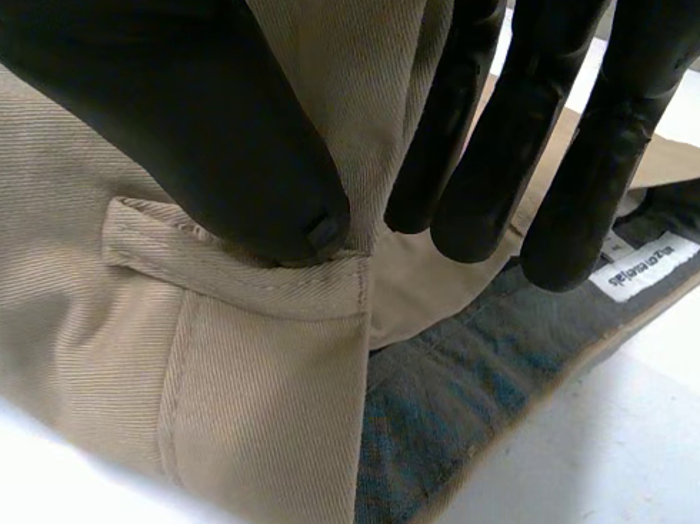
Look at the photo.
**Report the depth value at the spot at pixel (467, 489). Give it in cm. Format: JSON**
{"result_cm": 14.8}

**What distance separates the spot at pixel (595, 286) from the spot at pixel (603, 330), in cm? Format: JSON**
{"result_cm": 2.6}

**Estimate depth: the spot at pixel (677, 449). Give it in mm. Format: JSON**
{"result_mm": 160}

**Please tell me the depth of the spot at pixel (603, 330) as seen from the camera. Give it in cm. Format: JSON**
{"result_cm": 19.6}

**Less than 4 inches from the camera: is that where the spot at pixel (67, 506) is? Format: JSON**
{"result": false}

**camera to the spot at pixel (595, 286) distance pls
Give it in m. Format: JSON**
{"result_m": 0.216}

